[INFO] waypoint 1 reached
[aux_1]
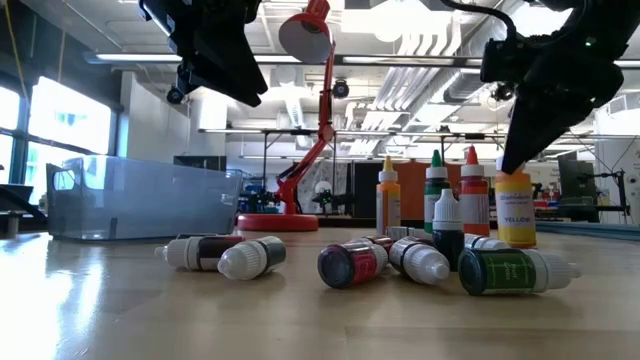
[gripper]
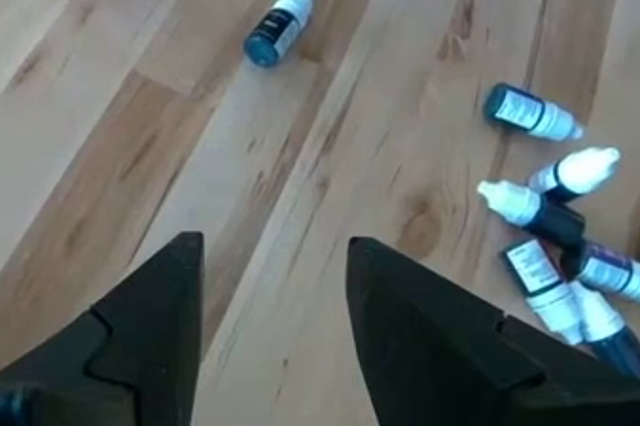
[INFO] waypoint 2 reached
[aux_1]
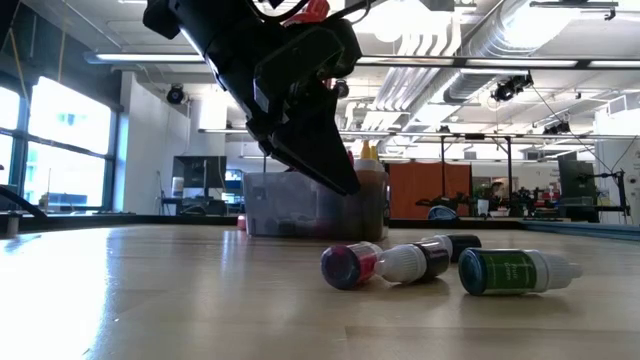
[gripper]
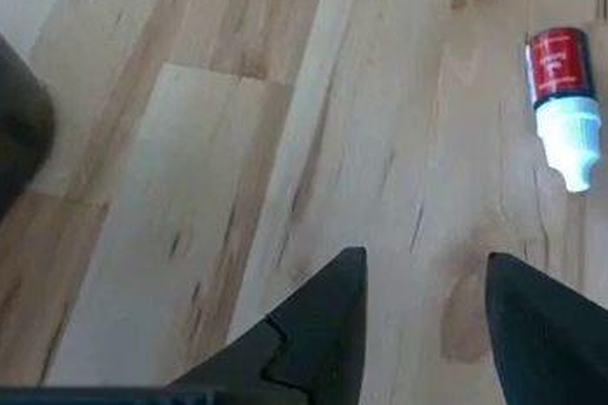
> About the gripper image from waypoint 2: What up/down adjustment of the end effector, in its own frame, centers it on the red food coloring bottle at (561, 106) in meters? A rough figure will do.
0.02 m up.
